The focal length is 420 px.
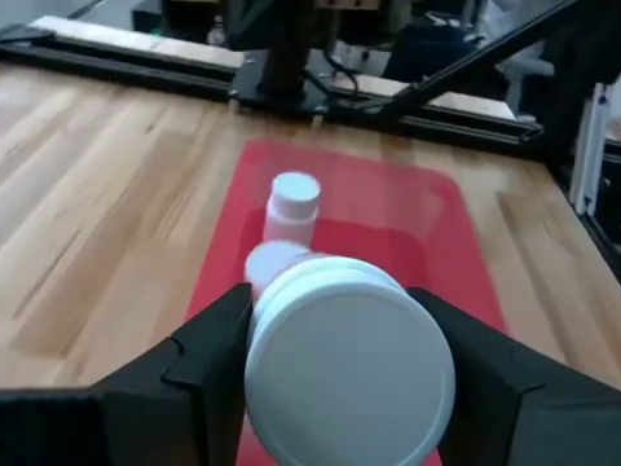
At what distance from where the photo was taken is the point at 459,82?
0.499m

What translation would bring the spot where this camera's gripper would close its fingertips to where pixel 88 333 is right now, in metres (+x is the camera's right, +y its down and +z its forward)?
(-0.157, 0.048, 0.167)

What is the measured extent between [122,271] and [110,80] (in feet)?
1.094

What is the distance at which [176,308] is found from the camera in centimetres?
30.3

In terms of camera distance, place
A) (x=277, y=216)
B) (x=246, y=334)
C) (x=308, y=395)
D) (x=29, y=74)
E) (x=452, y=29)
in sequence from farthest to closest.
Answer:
(x=452, y=29), (x=29, y=74), (x=277, y=216), (x=246, y=334), (x=308, y=395)

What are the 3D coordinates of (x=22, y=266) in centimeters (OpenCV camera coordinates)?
(-21.7, 2.5, 30.6)

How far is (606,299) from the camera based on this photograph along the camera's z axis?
38.6 cm

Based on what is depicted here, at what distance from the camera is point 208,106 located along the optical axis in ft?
1.730

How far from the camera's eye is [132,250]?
33.5cm

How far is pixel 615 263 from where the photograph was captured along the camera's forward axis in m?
0.424

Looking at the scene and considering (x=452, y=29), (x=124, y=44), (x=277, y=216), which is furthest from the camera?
(x=452, y=29)

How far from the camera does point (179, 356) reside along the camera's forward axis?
0.221ft

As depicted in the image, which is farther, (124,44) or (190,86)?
(124,44)

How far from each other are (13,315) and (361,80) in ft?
1.799

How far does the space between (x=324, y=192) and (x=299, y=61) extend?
0.213 m

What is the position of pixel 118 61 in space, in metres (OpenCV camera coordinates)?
(-0.260, -0.232, 0.557)

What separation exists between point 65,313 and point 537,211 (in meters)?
0.472

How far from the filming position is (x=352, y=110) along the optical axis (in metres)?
0.536

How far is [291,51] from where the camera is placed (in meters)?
0.495

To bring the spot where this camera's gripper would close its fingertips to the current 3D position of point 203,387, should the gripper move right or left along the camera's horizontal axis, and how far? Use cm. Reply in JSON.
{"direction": "left", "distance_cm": 2.3}

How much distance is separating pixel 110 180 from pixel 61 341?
0.176m

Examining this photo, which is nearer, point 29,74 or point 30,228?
point 30,228

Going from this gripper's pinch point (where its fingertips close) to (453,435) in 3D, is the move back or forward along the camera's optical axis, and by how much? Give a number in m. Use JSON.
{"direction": "back", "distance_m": 0.028}

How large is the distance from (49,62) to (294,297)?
609mm

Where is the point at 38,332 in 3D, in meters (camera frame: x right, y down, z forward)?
(-0.182, 0.066, 0.271)

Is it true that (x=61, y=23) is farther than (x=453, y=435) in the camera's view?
Yes

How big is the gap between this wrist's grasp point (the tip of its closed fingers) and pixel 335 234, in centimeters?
27.9
